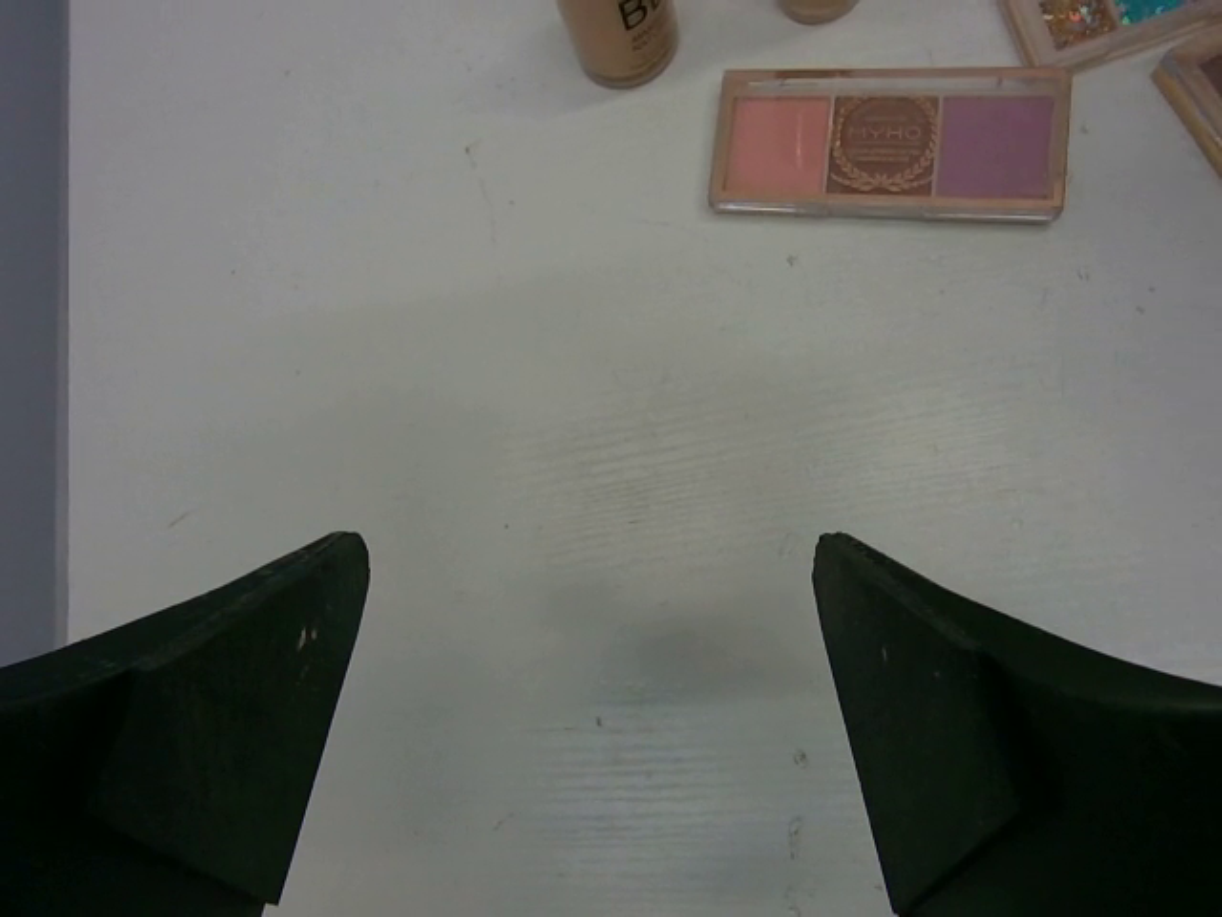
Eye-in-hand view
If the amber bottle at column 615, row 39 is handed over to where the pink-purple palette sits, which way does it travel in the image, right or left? right
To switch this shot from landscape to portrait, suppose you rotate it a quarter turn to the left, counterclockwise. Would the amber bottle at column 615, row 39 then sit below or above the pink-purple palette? below
